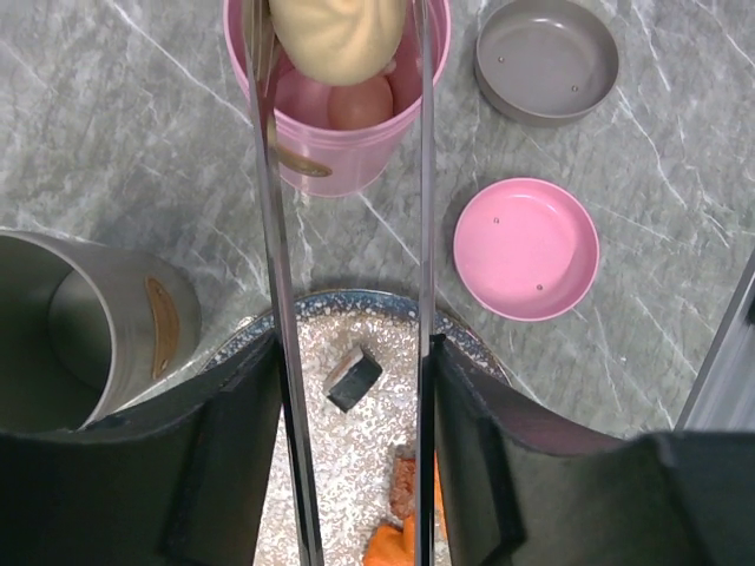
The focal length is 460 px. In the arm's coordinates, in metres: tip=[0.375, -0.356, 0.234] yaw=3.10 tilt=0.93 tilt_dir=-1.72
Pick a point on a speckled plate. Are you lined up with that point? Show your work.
Speckled plate: pixel (326, 303)
Where the gripper would land if lowered vertically: (333, 320)
Offset right in the picture: about -0.006 m
Offset up in the picture: about 0.013 m
Picture right, in the arm's axes = (cos(yaw), sin(yaw)) = (cos(3.10), sin(3.10)) = (-0.999, 0.042)
Picture up, in the arm's axes = (-sin(yaw), cos(yaw)) = (-0.042, -0.999)
Move = offset right * picture right + offset up * picture up = -0.006 * (-0.999, 0.042) + 0.013 * (-0.042, -0.999) = (0.005, -0.013) m
Target = tip + move = (0.375, -0.356) + (0.005, -0.013) = (0.380, -0.369) m
Length of the move = sqrt(0.005^2 + (-0.013)^2) = 0.014 m
Lined up (within 0.02 m)? 0.014 < 0.02, so yes
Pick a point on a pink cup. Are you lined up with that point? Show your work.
Pink cup: pixel (326, 162)
Where the gripper would land if lowered vertically: (333, 320)
Offset right in the picture: about -0.009 m
Offset up in the picture: about 0.091 m
Picture right, in the arm's axes = (cos(yaw), sin(yaw)) = (cos(3.10), sin(3.10)) = (-0.999, 0.042)
Picture up, in the arm's axes = (-sin(yaw), cos(yaw)) = (-0.042, -0.999)
Move = offset right * picture right + offset up * picture up = -0.009 * (-0.999, 0.042) + 0.091 * (-0.042, -0.999) = (0.005, -0.091) m
Target = tip + move = (0.375, -0.356) + (0.005, -0.091) = (0.380, -0.447) m
Length of the move = sqrt(0.005^2 + (-0.091)^2) = 0.091 m
Lined up (within 0.02 m)? 0.091 >= 0.02, so no
